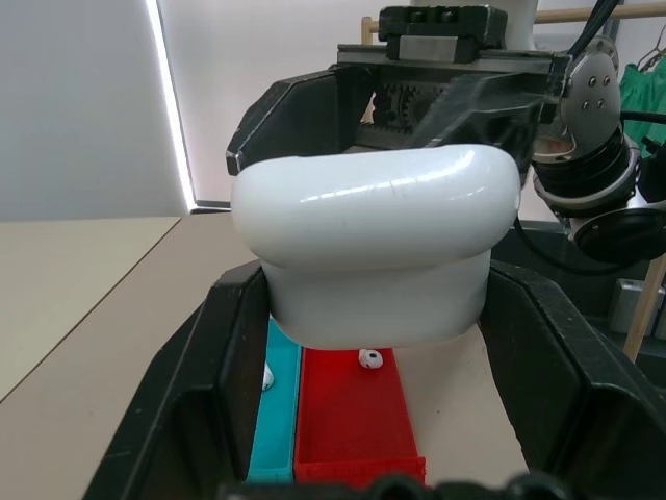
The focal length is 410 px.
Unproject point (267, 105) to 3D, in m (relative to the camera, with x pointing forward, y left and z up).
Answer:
(0.107, 0.017, 0.038)

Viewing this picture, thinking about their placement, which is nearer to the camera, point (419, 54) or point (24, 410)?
point (419, 54)

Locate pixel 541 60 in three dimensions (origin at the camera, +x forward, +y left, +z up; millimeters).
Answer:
(117, -60, 55)

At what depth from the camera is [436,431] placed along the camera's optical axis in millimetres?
271

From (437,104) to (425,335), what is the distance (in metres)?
0.05

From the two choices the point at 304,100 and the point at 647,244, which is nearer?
the point at 304,100

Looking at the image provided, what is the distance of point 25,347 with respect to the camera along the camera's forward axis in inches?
15.11

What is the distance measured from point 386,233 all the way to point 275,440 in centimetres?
23.6

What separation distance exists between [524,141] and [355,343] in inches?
2.87

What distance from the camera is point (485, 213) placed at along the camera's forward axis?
0.07 metres

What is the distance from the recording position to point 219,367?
0.205ft

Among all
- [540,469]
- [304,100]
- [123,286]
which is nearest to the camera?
[540,469]

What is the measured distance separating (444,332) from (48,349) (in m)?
0.42

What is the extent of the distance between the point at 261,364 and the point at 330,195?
4.1 centimetres

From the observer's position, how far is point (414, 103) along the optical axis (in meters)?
0.14

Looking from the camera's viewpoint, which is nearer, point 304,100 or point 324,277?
point 324,277

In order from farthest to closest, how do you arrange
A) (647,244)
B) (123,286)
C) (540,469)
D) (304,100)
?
(123,286) → (647,244) → (304,100) → (540,469)

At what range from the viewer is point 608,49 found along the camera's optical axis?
0.20m

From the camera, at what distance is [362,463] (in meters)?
0.22

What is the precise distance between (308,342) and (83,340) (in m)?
0.39

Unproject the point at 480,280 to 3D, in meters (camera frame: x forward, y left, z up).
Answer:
(0.087, -0.031, -0.006)

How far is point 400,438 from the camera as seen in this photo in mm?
266

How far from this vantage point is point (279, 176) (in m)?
0.07
